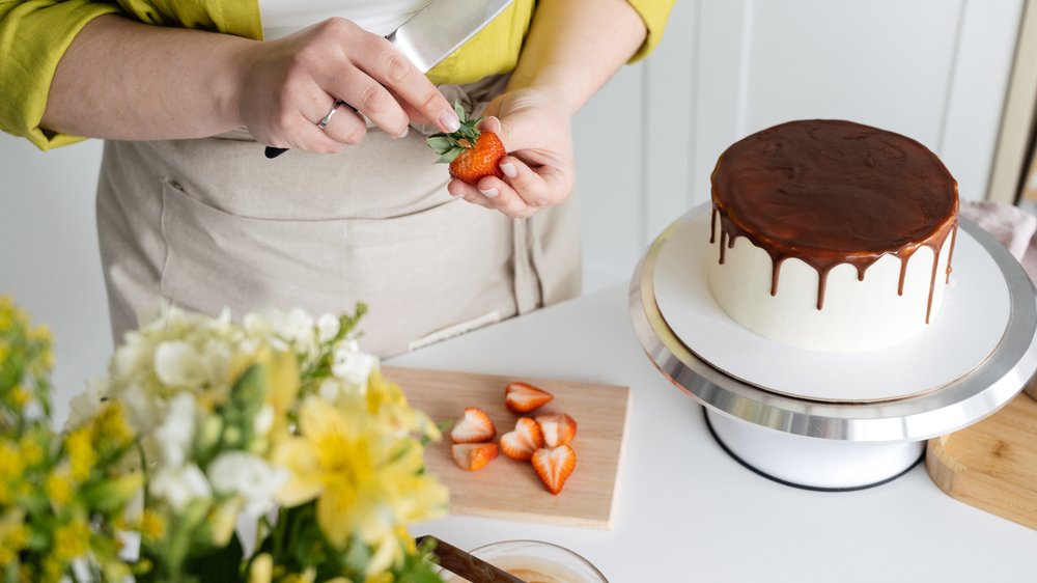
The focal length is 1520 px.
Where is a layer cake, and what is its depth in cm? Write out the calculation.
Position in the image: (831, 236)
Edges: (712, 225), (953, 246)
Span in pixels = √((953 - 712)² + (246 - 225)²) = 242 px
Physical span ≈ 16.4 cm
Distance = focal length × physical span / span in pixels = 1520 × 16.4 / 242 = 103.0 cm
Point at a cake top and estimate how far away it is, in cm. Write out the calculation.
Position in the image: (833, 190)
Edges: (712, 182), (957, 198)
Span in pixels = √((957 - 712)² + (198 - 182)²) = 246 px
Physical span ≈ 17.0 cm
Distance = focal length × physical span / span in pixels = 1520 × 17.0 / 246 = 105.0 cm
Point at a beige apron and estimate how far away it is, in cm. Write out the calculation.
Position in the image: (321, 237)
Edges: (97, 216), (579, 261)
Span in pixels = √((579 - 97)² + (261 - 216)²) = 484 px
Physical span ≈ 38.4 cm
Distance = focal length × physical span / span in pixels = 1520 × 38.4 / 484 = 120.6 cm
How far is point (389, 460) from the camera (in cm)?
69.2
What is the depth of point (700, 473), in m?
1.065
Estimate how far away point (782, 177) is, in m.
1.070
